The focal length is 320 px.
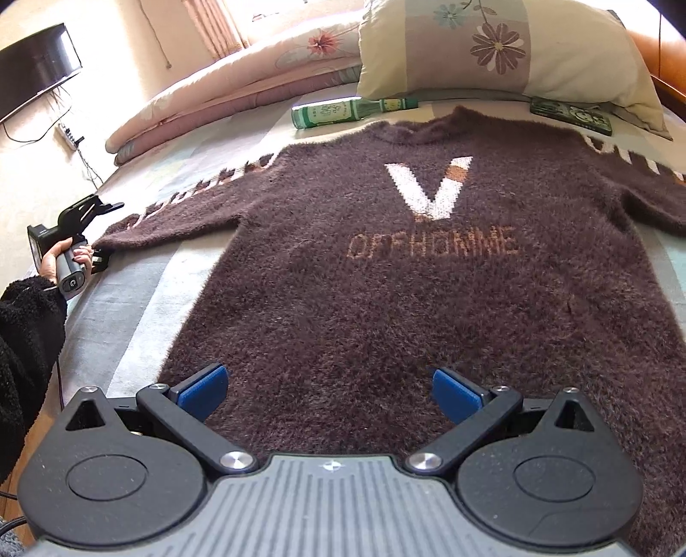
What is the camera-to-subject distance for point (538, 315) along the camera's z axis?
0.19 metres

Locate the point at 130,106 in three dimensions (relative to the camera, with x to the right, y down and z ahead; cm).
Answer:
(-136.8, -126.3, 156.7)

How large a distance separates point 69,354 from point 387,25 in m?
0.79

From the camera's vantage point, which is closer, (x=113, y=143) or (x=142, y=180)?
(x=142, y=180)

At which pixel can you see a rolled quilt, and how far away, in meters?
(240,94), 0.804 meters

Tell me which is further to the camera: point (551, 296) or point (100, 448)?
point (551, 296)

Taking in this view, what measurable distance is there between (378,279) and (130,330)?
29.0 centimetres

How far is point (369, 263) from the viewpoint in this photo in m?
0.26

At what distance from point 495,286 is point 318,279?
14.3 cm

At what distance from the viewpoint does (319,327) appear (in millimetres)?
237

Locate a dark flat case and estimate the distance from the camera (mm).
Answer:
[569,115], 366 mm

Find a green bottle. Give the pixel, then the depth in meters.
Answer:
(338,113), 0.526 meters

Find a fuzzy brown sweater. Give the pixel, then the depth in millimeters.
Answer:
(428, 300), 224 millimeters

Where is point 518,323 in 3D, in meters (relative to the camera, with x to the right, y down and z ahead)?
(0.126, 0.021, 0.190)

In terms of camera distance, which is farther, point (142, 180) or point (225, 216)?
point (142, 180)

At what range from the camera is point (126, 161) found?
1051 millimetres

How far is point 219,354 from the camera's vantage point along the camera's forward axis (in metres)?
0.25

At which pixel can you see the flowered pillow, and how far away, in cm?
(494, 48), 38.3 cm

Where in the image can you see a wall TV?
(34,64)

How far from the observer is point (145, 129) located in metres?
0.95

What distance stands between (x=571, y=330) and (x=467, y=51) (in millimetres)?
522

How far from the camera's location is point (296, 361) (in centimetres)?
22.4

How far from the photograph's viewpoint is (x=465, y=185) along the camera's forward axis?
297mm
